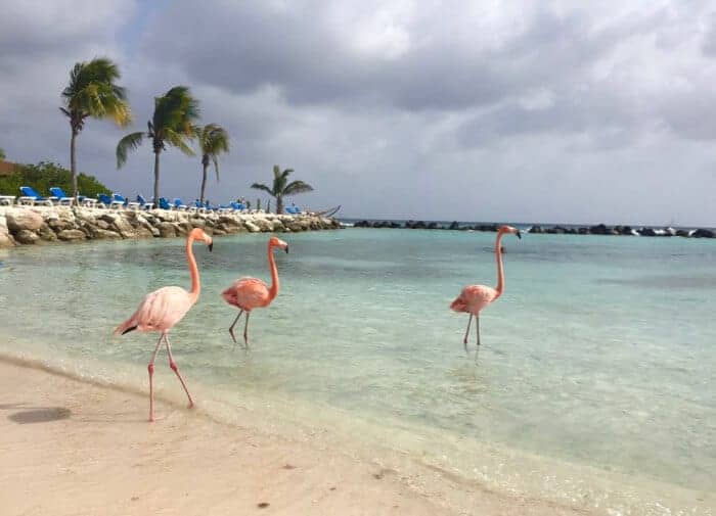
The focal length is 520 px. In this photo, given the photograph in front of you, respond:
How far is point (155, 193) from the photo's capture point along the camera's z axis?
1612 inches

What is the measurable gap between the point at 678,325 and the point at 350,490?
9.83 metres

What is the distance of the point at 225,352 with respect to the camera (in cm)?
754

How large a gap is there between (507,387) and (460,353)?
1.67 metres

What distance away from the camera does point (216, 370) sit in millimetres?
6594

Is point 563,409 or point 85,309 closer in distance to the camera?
point 563,409

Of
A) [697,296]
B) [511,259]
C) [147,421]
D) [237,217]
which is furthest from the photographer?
[237,217]

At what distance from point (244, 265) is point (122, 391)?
15427 mm

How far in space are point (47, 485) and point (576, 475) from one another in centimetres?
376

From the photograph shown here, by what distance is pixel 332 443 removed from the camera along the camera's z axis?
4367 millimetres

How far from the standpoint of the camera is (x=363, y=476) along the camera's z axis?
12.3 feet

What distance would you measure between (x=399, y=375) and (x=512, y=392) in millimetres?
1388

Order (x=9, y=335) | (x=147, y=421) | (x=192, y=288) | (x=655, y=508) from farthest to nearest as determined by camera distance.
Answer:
(x=9, y=335) > (x=192, y=288) > (x=147, y=421) > (x=655, y=508)

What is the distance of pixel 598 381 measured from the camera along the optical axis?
22.1 ft

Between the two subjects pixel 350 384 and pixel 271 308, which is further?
pixel 271 308

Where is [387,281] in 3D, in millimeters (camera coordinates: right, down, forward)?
(945, 762, 16984)

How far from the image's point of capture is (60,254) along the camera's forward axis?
813 inches

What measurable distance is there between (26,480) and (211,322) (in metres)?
6.26

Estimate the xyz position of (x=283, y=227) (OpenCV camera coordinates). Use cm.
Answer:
(-795, -329, 5616)

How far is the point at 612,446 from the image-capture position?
473 cm

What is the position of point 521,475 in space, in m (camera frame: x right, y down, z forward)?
(1.25, 1.66, 4.00)

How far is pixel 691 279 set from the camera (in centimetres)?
2033

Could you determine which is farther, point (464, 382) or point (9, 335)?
point (9, 335)
